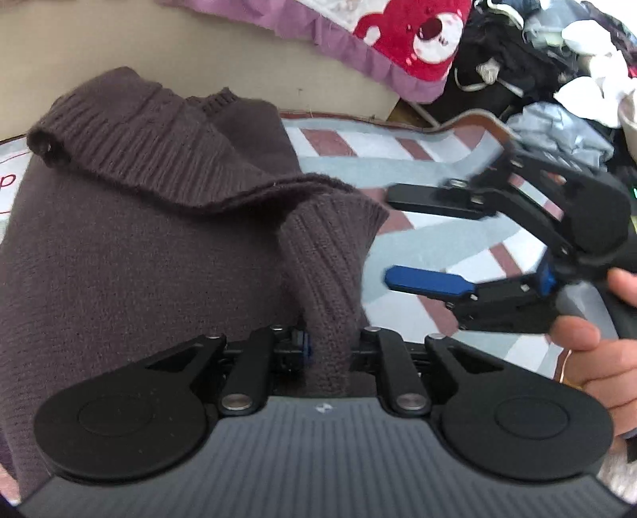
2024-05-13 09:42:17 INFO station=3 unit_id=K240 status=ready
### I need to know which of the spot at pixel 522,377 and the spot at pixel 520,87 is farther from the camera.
The spot at pixel 520,87

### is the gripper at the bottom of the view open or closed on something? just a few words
closed on the knit fabric

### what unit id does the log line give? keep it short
K240

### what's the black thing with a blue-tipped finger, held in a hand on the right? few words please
a hand-held gripper

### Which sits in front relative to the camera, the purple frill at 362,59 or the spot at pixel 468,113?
The purple frill at 362,59

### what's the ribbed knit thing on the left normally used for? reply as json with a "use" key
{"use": "wearing to keep warm"}

